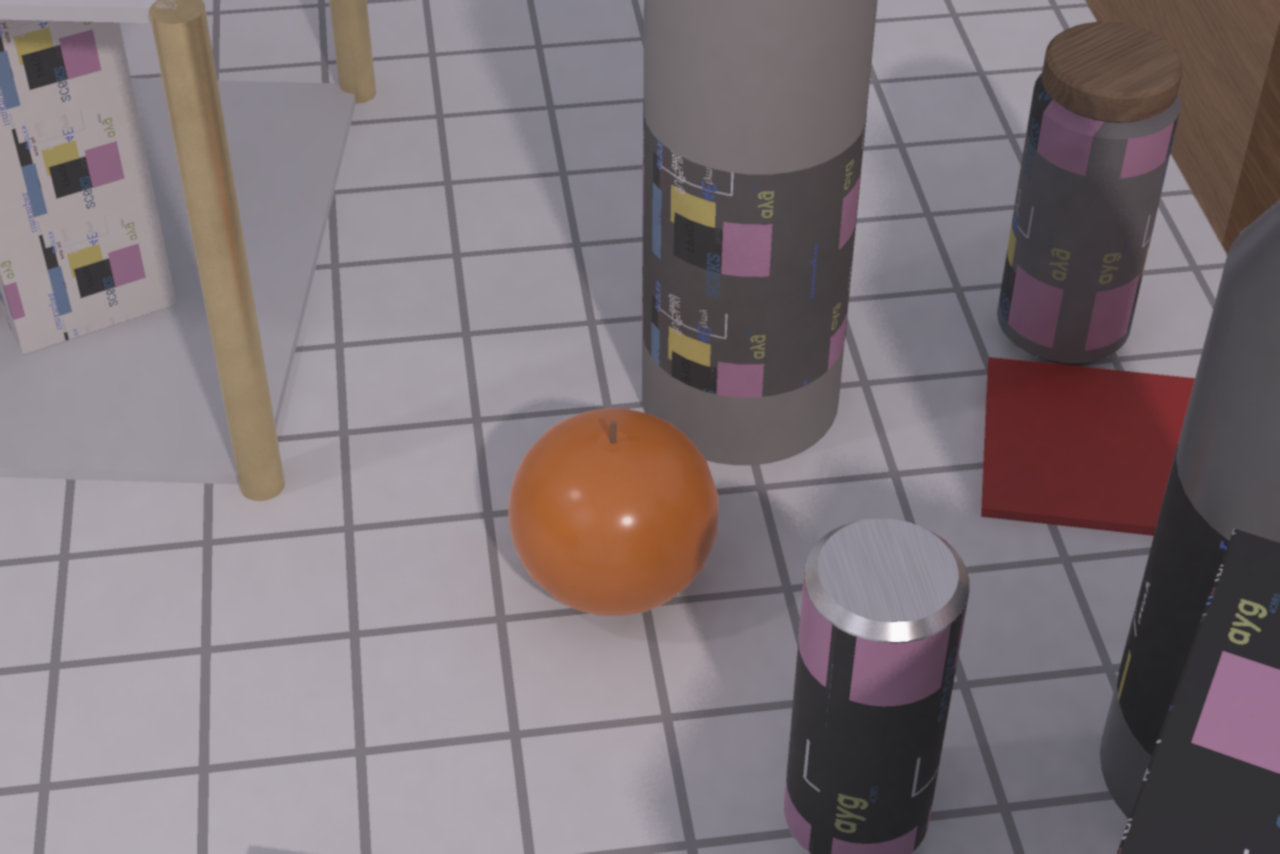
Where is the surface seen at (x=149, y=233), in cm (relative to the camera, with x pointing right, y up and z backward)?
(-21.9, 8.7, -90.6)

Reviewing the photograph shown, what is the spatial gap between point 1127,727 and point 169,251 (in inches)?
19.90

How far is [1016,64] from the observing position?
109.5cm

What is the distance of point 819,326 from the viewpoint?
832 mm

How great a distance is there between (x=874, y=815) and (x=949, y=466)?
0.716 feet

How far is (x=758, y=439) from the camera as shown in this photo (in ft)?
2.828

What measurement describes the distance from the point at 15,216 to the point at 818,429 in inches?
14.03

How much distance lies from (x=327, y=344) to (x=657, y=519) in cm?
23.6

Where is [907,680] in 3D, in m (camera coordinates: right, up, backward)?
(0.085, -0.081, -0.646)

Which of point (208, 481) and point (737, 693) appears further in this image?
point (208, 481)

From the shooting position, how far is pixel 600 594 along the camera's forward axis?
772mm

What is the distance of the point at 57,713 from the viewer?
774 mm

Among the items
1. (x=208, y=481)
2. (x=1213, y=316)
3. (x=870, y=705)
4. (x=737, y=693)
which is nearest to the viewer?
(x=1213, y=316)

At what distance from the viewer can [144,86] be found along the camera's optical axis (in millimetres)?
1067

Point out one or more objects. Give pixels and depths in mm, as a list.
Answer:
- can (872,686): 648 mm
- tile (1079,444): 875 mm

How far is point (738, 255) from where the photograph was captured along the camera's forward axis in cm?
79.3

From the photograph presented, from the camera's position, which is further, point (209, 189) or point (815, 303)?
point (815, 303)

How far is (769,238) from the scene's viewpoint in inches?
30.97
